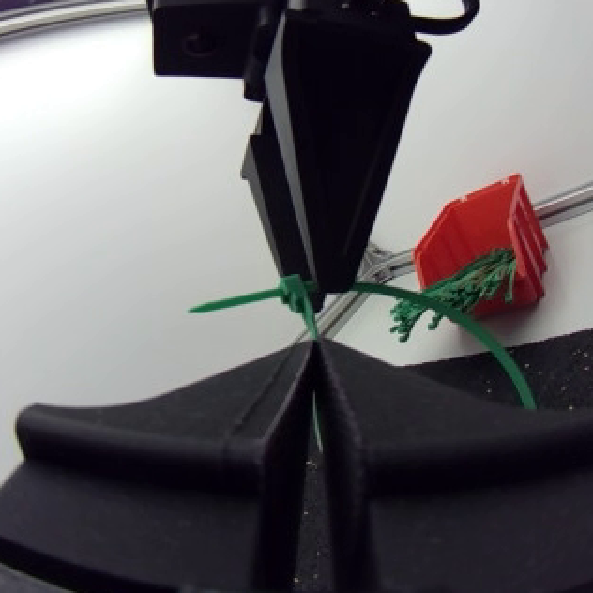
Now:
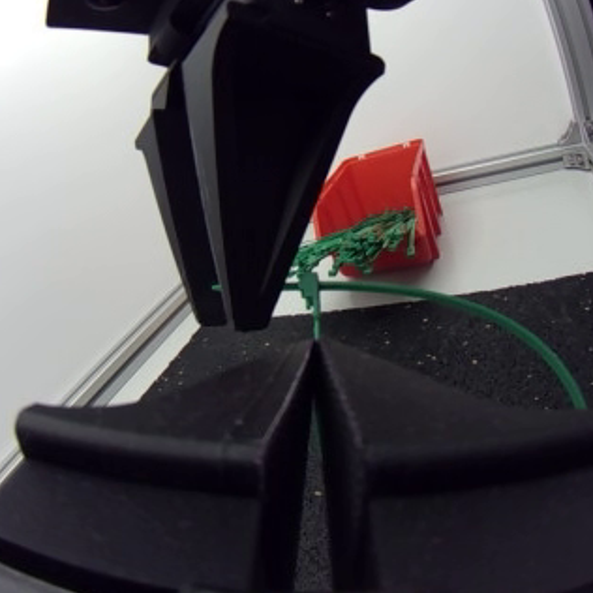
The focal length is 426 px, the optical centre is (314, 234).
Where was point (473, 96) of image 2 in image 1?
[564, 119]
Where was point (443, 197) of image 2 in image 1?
[548, 230]
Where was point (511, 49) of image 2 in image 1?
[592, 64]
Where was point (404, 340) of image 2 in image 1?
[504, 388]
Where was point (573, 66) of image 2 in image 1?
out of view
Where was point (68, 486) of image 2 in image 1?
on the gripper
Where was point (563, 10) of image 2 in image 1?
out of view
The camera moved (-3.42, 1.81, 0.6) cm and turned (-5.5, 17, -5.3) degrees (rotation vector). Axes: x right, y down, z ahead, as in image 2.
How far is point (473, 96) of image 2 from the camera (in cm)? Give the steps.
Match in image 1: (564, 119)
Lens distortion: too large to triangulate
Estimated depth ≈ 69.4 cm
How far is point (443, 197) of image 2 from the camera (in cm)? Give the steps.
Match in image 1: (548, 230)
Lens distortion: too large to triangulate
Estimated depth ≈ 74.5 cm
